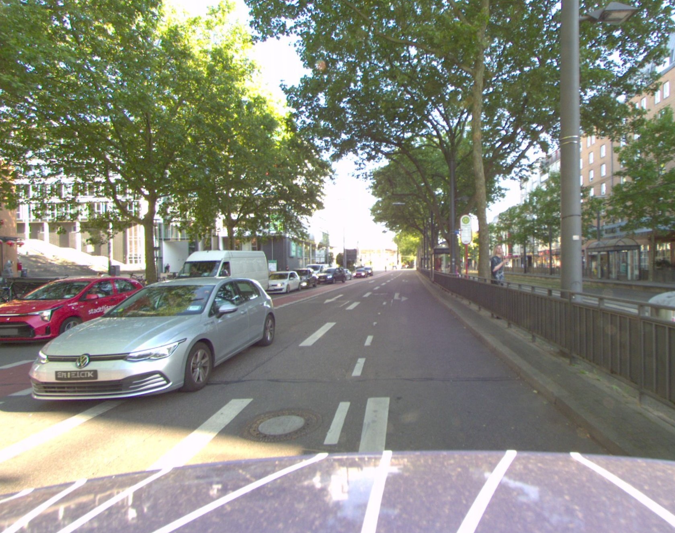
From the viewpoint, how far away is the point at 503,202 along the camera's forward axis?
1613 inches

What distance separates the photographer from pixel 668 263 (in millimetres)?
34198

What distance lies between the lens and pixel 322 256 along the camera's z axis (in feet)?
185

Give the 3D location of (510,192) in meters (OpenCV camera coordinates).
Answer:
(20.55, -8.79, 41.00)

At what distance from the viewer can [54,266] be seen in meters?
52.1

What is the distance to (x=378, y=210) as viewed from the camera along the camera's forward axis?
45.0 metres

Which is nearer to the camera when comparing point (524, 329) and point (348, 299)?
point (524, 329)

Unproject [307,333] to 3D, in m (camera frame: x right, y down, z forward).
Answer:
(-0.72, 1.72, 9.52)

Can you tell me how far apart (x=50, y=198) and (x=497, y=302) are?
2835 cm

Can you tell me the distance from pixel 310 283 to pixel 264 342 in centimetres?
2214

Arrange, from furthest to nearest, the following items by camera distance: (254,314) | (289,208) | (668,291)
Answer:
(289,208)
(668,291)
(254,314)

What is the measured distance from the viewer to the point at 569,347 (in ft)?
14.6

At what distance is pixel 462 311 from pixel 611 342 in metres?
7.53

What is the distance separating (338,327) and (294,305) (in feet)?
22.9

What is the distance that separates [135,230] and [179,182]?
56.6 meters

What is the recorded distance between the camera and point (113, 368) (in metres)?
4.38

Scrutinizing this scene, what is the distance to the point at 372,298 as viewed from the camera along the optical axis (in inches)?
741

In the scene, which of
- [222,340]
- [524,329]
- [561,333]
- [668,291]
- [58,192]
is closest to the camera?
[561,333]

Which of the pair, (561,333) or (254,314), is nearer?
(561,333)

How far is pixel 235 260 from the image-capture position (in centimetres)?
1728

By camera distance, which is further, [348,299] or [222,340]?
[348,299]

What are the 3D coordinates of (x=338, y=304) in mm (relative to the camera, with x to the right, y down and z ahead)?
(125, 1726, 16775)

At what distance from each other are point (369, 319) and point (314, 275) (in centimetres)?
2050
